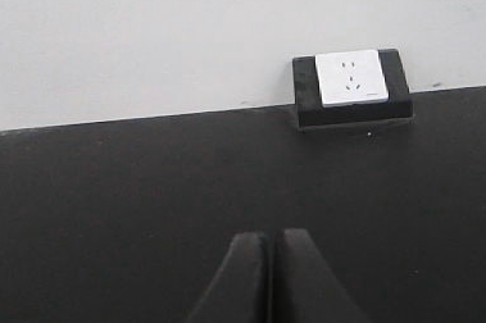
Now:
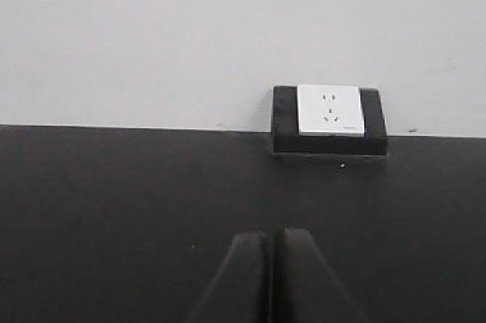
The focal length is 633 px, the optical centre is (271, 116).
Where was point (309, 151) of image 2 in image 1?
[335, 122]
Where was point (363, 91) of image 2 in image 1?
[382, 53]
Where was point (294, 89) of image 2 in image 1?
[312, 59]
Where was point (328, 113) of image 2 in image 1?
[350, 81]
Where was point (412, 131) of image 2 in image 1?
[436, 85]
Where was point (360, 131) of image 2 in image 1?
[383, 96]
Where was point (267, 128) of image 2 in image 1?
[291, 101]
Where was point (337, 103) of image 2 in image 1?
[358, 69]
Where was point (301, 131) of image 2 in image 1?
[324, 103]
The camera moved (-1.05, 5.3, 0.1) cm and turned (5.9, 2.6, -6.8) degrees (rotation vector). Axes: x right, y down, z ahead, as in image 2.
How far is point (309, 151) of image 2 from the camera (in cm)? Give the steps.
Same point in image 1: (335, 122)
Lens distortion: small
Corrected for the turn = (335, 122) rotated by (-5.9, -2.6, 6.8) degrees = (301, 193)
Disparity in y = 193 - 151 = 42 px
Pixels from centre = 193 - 116 = 77 px
Depth = (focal length * move down - pixels from centre * move ahead) / disparity = (633 * 5.3 - 77 * 0.1) / 42 = (3354.9 - 7.7) / 42 = 3347.2 / 42 = 79.7 cm
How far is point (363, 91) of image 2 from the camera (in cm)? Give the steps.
Same point in image 1: (382, 53)
Lens distortion: small
Corrected for the turn = (382, 53) rotated by (-5.9, -2.6, 6.8) degrees = (355, 130)
Disparity in y = 130 - 91 = 39 px
Pixels from centre = 130 - 116 = 14 px
Depth = (focal length * move down - pixels from centre * move ahead) / disparity = (633 * 5.3 - 14 * 0.1) / 39 = (3354.9 - 1.4) / 39 = 3353.5 / 39 = 86.0 cm
